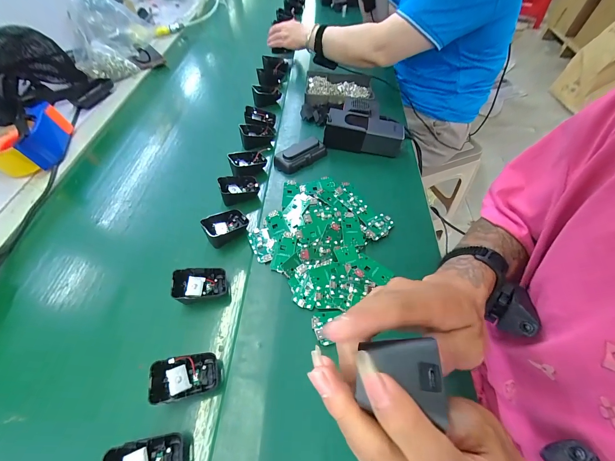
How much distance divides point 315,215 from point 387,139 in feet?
0.761

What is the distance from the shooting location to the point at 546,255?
10.18 inches

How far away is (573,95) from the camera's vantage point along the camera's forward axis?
6.064 ft

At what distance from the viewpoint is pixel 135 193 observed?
504 millimetres

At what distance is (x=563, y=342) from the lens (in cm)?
22.5

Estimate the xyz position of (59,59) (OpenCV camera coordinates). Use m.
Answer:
(-0.637, -0.439, 0.696)

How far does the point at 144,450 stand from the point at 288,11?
51.47 inches

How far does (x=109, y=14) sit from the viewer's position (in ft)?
2.251

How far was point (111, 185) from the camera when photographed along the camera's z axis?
0.526 m

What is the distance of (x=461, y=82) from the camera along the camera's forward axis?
2.391 feet

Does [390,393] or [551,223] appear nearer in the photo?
[390,393]

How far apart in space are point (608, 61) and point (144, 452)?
2816mm

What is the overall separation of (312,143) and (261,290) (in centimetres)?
30.6

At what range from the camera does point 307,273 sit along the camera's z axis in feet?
1.275

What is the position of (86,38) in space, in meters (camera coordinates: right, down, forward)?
(-0.564, -0.489, 0.691)

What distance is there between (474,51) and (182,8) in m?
1.131

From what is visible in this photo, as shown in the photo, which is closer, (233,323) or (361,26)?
(233,323)

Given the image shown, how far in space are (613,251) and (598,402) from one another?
0.115 m

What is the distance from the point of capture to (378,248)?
431mm

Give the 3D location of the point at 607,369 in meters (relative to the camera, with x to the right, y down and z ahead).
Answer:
(0.210, 0.097, 0.190)

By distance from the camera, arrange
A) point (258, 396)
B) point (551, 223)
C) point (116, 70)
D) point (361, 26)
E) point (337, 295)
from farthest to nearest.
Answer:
1. point (116, 70)
2. point (361, 26)
3. point (337, 295)
4. point (258, 396)
5. point (551, 223)

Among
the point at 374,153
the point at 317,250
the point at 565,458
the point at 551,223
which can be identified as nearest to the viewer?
the point at 565,458

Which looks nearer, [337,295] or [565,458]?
[565,458]
